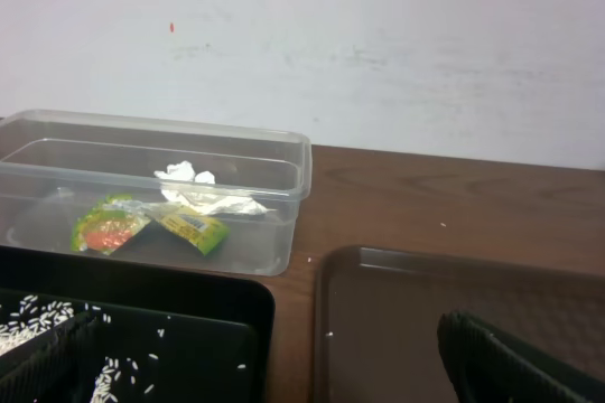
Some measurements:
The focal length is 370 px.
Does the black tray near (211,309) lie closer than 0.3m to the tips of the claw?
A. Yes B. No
A

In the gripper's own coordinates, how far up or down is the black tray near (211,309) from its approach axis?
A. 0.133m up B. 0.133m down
B

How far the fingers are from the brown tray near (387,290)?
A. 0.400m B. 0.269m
B

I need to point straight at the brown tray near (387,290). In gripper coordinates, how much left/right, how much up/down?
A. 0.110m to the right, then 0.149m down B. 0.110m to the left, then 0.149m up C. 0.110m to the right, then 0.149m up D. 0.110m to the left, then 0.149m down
A

